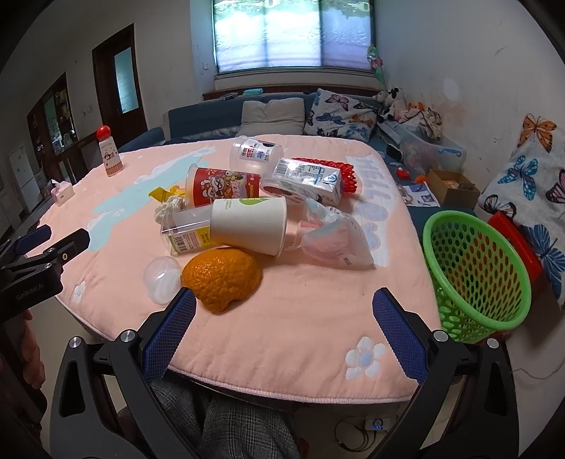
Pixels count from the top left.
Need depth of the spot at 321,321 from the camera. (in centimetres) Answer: Depth: 20.7 centimeters.
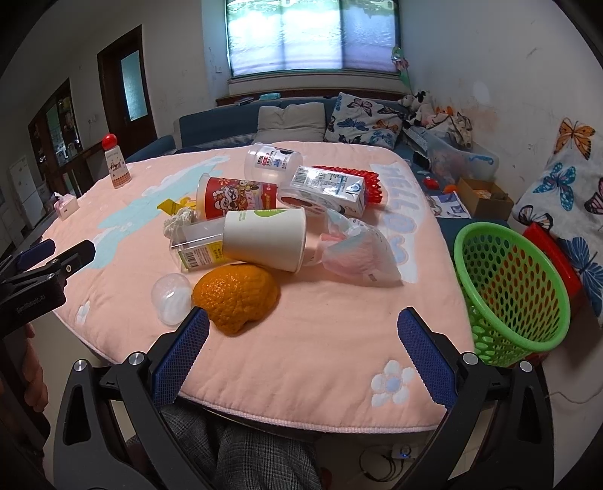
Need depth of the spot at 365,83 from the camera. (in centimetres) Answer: Depth: 207.6 centimeters.
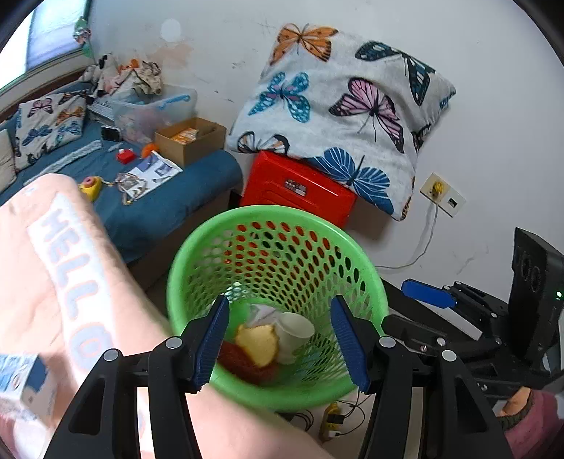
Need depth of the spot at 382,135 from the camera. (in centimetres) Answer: Depth: 47.9 centimeters.
